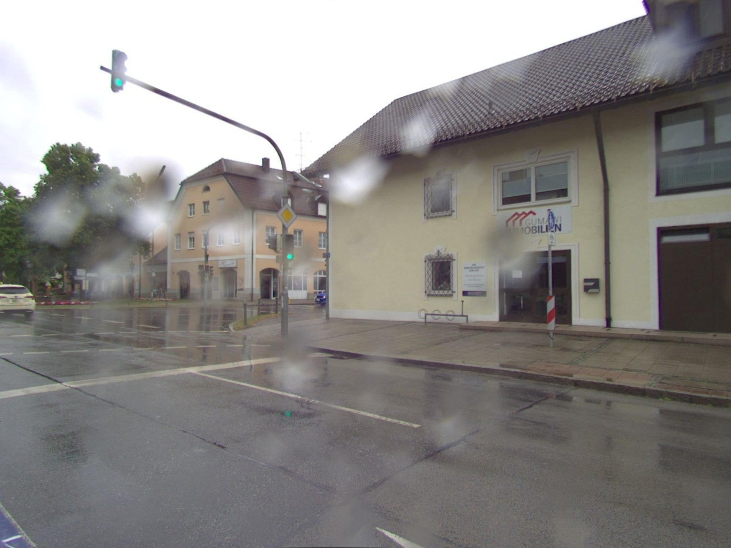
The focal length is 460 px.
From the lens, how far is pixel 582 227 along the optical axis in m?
13.3

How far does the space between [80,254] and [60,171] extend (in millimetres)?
6888

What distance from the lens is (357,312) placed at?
60.5 feet

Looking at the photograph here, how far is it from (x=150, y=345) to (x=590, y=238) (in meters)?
32.9

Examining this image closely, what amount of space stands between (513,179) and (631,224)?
3793 millimetres

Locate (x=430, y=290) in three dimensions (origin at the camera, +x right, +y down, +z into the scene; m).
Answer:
(2.28, 0.57, 16.44)

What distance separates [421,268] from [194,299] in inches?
1273

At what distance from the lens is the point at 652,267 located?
12267 mm

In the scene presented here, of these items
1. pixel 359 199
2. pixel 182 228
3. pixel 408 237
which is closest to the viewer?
pixel 408 237

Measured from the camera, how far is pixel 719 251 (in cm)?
1147

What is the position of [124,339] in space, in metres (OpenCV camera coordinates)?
(-6.88, 1.82, 12.58)

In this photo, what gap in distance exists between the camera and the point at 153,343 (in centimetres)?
3562

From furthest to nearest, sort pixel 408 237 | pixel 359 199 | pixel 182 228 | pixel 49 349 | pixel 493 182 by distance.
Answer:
pixel 182 228 > pixel 359 199 > pixel 408 237 > pixel 493 182 > pixel 49 349

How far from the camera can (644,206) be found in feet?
40.6

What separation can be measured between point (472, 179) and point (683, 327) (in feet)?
23.3

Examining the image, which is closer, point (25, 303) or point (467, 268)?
point (467, 268)

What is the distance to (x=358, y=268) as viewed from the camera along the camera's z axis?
18462 millimetres

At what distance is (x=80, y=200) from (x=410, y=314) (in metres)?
37.9

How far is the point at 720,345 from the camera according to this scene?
1041 cm

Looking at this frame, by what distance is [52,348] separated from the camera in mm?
10289

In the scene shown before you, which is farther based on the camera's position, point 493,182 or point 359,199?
point 359,199

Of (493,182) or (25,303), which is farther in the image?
(25,303)

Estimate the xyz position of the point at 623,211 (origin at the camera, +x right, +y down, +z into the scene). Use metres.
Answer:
(6.90, -1.62, 12.69)
